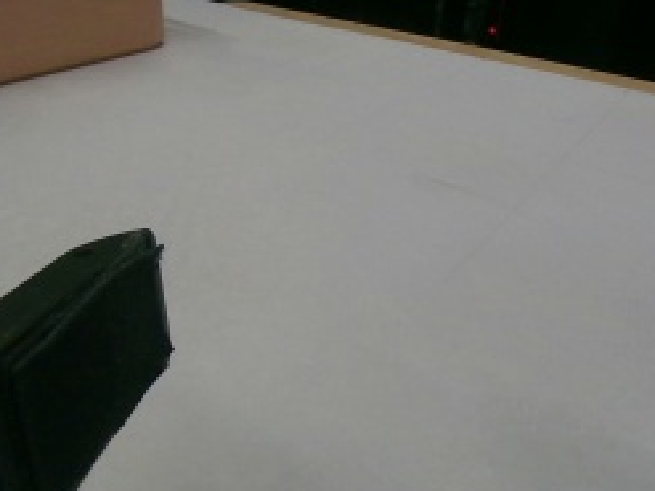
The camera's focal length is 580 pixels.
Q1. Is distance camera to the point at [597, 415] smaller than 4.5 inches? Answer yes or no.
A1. no

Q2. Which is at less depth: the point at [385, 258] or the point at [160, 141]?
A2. point at [385, 258]

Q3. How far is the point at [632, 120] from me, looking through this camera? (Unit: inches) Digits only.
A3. 13.6

